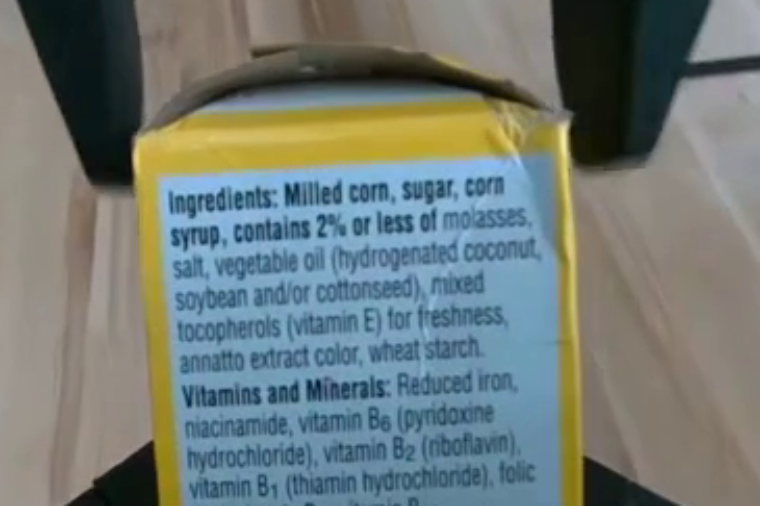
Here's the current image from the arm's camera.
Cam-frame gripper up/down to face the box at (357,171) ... up
